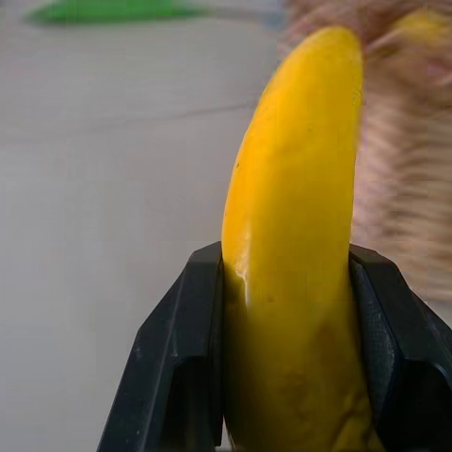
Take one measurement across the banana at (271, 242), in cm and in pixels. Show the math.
True size ≈ 2.7 cm
Edges: (222, 245), (348, 239)
Size in pixels = √((348 - 222)² + (245 - 239)²) = 126 px
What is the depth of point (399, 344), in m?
0.060
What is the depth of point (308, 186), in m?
0.078
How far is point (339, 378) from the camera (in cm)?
6.6
